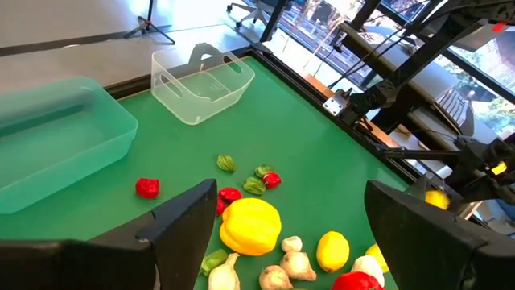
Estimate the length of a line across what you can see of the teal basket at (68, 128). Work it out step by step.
True size ≈ 14.2 cm
Edges: (49, 84), (72, 183)
Apparent size = √((72 − 49)² + (183 − 84)²) = 102 px
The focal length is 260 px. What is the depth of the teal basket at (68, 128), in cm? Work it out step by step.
Depth = focal length × true size ÷ apparent size = 260 × 14.2 ÷ 102 = 36.2 cm
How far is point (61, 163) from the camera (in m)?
0.30
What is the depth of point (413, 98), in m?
0.93
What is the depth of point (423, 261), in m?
0.07
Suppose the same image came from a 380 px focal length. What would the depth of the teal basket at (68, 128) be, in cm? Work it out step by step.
Depth = focal length × true size ÷ apparent size = 380 × 14.2 ÷ 102 = 52.9 cm
